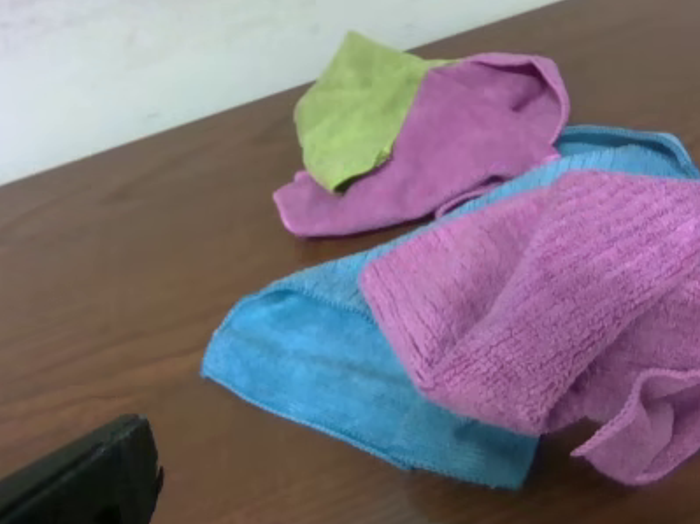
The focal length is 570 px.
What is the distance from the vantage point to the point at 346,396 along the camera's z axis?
11.22 inches

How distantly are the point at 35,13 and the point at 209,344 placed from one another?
1.276ft

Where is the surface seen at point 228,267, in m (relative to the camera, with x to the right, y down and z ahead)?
(-0.080, 0.003, 0.401)

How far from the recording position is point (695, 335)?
8.16 inches

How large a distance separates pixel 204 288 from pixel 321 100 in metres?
0.18

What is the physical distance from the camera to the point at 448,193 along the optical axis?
1.176 feet

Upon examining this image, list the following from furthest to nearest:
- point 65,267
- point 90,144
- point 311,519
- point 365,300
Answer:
point 90,144, point 65,267, point 365,300, point 311,519

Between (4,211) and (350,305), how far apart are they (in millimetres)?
400

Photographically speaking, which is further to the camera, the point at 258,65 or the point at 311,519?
the point at 258,65

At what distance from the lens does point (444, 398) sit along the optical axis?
22.0 cm

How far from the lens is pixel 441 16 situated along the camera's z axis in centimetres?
57.6

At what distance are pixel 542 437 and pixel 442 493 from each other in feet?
0.17

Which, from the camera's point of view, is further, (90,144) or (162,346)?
(90,144)

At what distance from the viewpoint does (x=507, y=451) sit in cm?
23.3

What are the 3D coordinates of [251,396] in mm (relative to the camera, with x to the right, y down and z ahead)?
(-50, 70, 306)

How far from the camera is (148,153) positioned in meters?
0.57

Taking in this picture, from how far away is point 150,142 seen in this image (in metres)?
0.58

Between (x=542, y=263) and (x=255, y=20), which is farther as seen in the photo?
(x=255, y=20)

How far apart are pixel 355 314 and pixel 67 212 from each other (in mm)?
325

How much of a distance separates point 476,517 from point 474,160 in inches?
8.43

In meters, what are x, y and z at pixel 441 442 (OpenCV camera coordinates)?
(0.040, 0.078, 0.244)

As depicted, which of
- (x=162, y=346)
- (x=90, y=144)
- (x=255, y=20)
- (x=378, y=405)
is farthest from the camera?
(x=90, y=144)

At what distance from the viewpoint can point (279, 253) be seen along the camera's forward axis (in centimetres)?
39.7
